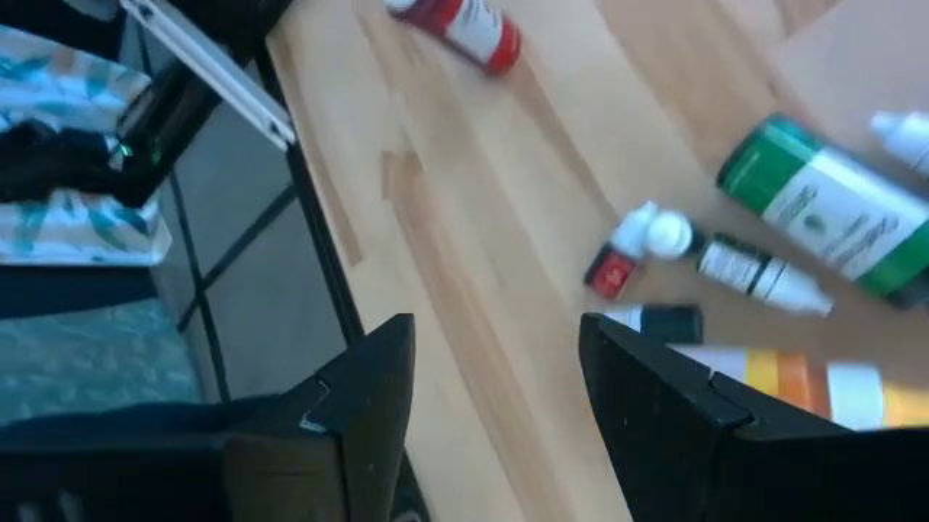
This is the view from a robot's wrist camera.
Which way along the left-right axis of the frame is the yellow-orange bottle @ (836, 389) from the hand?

right

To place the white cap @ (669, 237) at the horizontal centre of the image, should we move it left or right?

left

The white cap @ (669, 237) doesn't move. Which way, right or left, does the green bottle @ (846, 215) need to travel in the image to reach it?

left

